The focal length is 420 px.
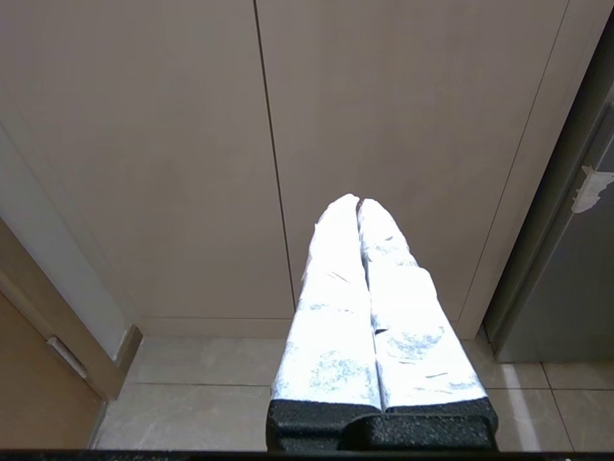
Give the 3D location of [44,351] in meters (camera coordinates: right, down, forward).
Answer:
(-0.552, 0.253, 0.883)

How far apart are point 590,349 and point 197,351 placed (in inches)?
42.86

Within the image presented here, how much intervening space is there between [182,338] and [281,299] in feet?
1.233

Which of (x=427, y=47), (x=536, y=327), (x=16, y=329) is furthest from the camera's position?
(x=536, y=327)

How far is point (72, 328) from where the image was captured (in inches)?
37.53

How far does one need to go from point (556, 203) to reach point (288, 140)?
52.8 centimetres

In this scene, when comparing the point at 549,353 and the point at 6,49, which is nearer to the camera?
the point at 6,49

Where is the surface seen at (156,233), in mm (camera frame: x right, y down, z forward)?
(-346, 6, 967)

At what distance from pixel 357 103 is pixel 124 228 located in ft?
1.954

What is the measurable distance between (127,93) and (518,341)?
3.461 feet

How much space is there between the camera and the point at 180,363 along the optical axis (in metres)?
1.228

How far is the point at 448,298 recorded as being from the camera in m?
1.083

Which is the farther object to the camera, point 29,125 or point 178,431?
point 178,431

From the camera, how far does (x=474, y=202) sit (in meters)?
0.855

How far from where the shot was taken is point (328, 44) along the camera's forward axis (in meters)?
0.653

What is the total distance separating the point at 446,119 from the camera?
731mm

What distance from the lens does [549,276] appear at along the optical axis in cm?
86.8

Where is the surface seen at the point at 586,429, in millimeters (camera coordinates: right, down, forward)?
(710, 506, 1020)

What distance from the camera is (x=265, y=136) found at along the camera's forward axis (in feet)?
2.549

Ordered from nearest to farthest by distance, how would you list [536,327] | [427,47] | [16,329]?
1. [427,47]
2. [16,329]
3. [536,327]

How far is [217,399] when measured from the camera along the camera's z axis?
1.146m

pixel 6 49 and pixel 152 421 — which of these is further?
pixel 152 421

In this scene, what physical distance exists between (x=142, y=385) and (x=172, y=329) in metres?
0.173
